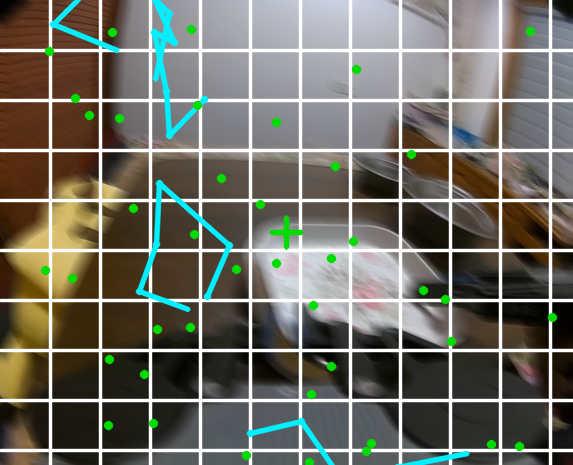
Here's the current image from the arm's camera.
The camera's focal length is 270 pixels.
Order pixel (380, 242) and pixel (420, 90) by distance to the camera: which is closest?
pixel (380, 242)
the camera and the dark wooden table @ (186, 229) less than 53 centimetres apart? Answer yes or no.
Yes.
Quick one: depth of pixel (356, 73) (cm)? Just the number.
180.5
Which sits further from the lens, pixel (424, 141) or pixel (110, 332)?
pixel (424, 141)
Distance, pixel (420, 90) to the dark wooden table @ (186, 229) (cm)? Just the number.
257.4
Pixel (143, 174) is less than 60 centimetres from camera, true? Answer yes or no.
Yes.
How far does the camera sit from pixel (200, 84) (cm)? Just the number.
167.4
